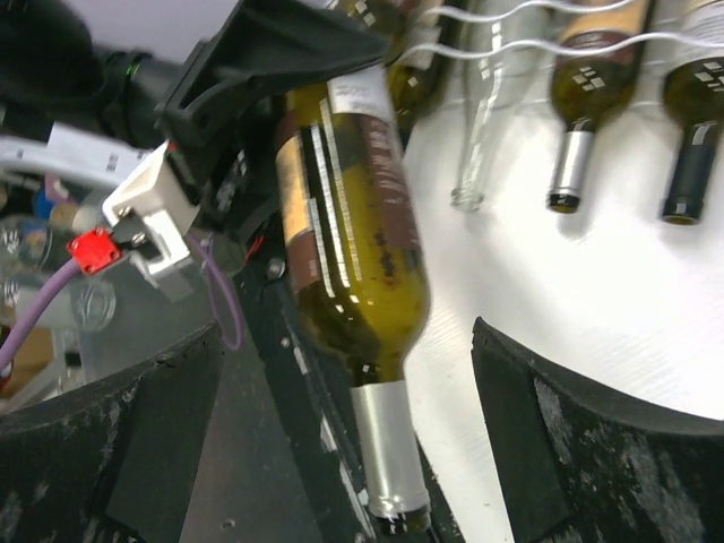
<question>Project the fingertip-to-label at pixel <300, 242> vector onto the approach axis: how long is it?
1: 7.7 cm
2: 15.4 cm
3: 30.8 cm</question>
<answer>1: 7.7 cm</answer>
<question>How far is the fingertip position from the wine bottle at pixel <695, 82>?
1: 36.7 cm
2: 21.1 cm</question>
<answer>1: 36.7 cm</answer>
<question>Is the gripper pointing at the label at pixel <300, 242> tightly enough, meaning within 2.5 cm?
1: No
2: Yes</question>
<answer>1: No</answer>
